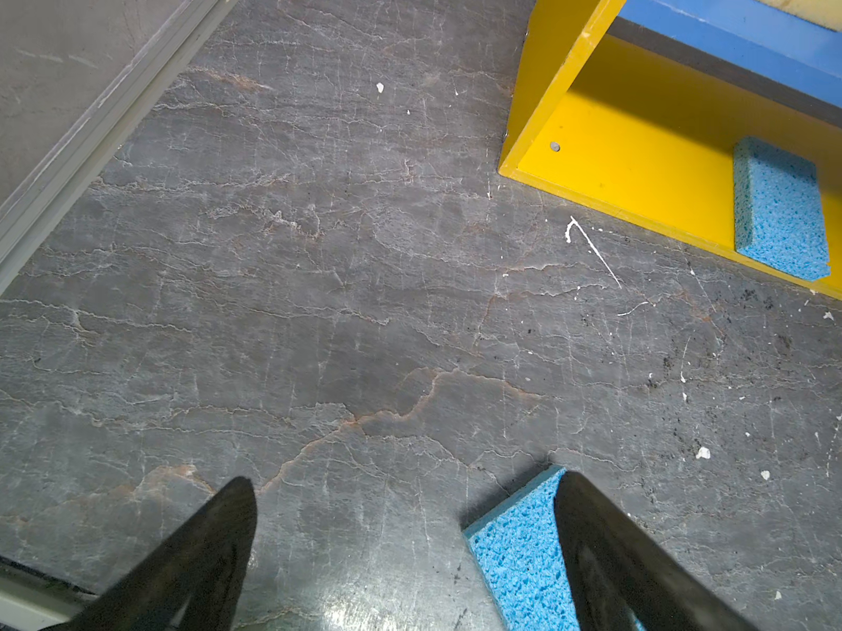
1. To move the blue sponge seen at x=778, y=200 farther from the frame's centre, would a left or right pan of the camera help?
left
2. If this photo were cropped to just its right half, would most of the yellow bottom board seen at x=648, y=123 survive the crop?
yes
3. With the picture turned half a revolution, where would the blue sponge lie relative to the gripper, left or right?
left
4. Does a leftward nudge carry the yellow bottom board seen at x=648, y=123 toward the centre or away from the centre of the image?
toward the centre
